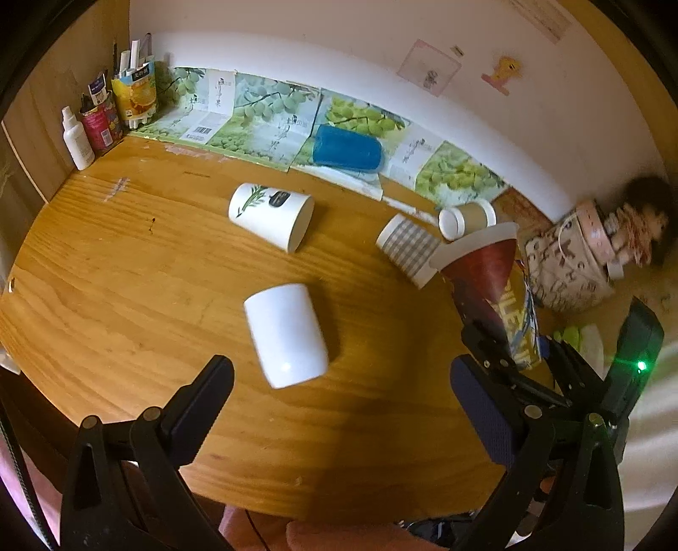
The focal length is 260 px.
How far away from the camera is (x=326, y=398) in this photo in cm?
26.2

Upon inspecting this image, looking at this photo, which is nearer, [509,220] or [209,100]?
[209,100]

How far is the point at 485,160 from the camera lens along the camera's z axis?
0.36 meters

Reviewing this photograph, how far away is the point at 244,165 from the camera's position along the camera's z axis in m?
0.34

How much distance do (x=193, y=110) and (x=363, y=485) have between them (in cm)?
65.5

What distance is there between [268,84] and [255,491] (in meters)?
0.55

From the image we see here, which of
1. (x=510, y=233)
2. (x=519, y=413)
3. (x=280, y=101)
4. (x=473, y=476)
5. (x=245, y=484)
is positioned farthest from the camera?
(x=280, y=101)

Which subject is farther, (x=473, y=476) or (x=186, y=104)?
(x=186, y=104)

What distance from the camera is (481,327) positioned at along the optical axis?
17.4 cm

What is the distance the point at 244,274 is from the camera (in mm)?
286

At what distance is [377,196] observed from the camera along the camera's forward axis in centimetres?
39.1

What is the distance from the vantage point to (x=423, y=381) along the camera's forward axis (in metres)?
0.30

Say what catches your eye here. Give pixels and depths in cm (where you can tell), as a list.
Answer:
- plain white cup (286, 335): 22.3 cm
- patterned bag (567, 267)
- table (127, 275): 23.8 cm

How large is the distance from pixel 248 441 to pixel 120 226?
0.32 metres

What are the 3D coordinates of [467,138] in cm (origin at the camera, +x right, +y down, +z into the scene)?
(20.5, -23.3, 33.5)

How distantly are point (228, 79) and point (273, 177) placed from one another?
21.4 centimetres

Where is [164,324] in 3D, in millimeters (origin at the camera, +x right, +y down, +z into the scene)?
(-192, 44, 236)

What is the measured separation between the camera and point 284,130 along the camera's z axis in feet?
1.29
